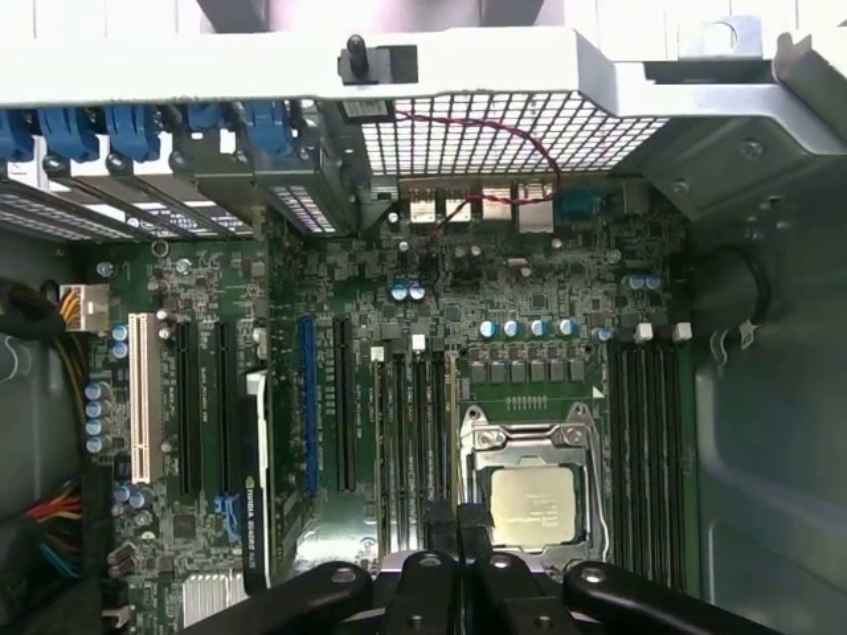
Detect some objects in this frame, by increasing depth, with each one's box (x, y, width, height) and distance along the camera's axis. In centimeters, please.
- blue plastic latch: [38, 107, 61, 56]; 15.5 cm
- blue plastic latch: [106, 105, 54, 58]; 15.5 cm
- blue plastic latch: [245, 102, 47, 54]; 15.5 cm
- blue plastic latch: [185, 103, 40, 28]; 15.8 cm
- white PCI slot: [128, 314, 35, 170]; 26.0 cm
- blue capacitor: [112, 484, 20, 20]; 26.4 cm
- blue capacitor: [86, 418, 17, 19]; 26.4 cm
- black RAM slot: [175, 323, 27, 173]; 26.5 cm
- blue capacitor: [110, 341, 18, 19]; 26.6 cm
- blue capacitor: [111, 325, 17, 18]; 26.7 cm
- blue capacitor: [390, 283, 19, 19]; 27.0 cm
- blue expansion slot: [300, 316, 19, 179]; 27.0 cm
- black RAM slot: [214, 323, 31, 169]; 27.1 cm
- blue capacitor: [646, 274, 17, 17]; 27.2 cm
- black RAM slot: [334, 318, 23, 173]; 27.3 cm
- black RAM slot: [431, 352, 20, 148]; 27.5 cm
- green motherboard: [86, 204, 611, 431]; 27.6 cm
- black RAM slot: [609, 343, 75, 247]; 27.7 cm

